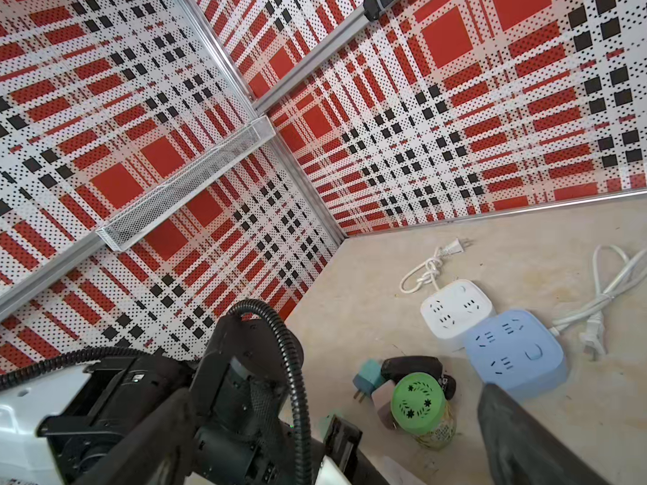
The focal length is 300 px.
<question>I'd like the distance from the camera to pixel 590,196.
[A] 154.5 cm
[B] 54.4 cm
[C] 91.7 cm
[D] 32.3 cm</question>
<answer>B</answer>
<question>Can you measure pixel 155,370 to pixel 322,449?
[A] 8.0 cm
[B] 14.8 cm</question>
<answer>B</answer>
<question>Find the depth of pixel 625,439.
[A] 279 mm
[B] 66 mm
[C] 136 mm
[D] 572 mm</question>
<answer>A</answer>
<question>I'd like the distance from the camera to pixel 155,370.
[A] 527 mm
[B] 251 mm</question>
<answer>B</answer>
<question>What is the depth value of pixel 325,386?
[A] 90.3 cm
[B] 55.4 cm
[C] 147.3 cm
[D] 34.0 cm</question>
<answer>B</answer>
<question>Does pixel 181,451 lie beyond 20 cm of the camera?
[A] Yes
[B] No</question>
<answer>B</answer>
